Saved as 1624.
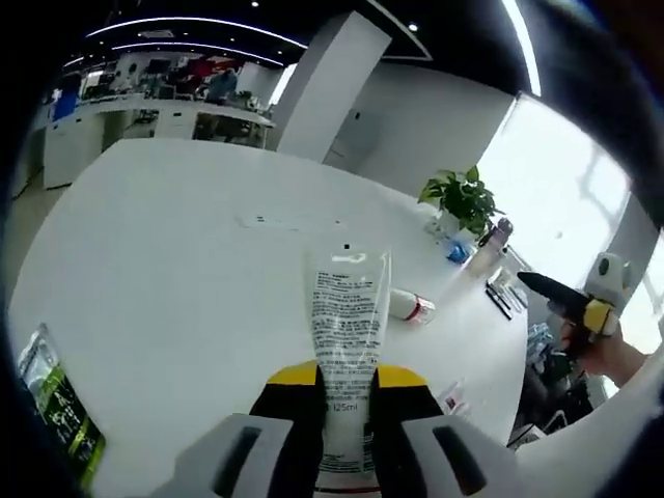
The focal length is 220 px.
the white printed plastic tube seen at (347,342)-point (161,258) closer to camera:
The white printed plastic tube seen at (347,342)
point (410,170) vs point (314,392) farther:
Point (410,170)
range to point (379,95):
2591mm
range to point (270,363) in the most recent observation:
194mm
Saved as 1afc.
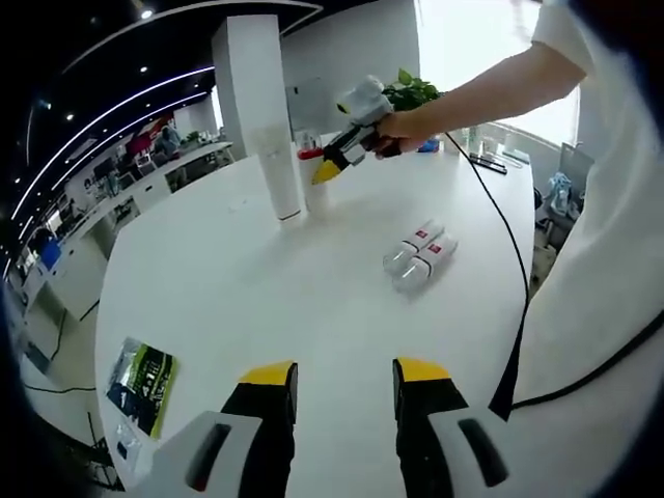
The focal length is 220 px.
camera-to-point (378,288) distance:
262mm
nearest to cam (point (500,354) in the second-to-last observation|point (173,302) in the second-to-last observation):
Point (173,302) in the second-to-last observation
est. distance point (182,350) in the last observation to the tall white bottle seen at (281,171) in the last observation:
283mm
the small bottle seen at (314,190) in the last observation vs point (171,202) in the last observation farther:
Point (171,202) in the last observation
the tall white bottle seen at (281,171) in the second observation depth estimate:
294mm
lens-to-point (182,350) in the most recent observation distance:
206mm
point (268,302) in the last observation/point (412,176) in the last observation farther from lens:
Point (412,176) in the last observation
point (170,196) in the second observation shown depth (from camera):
699mm
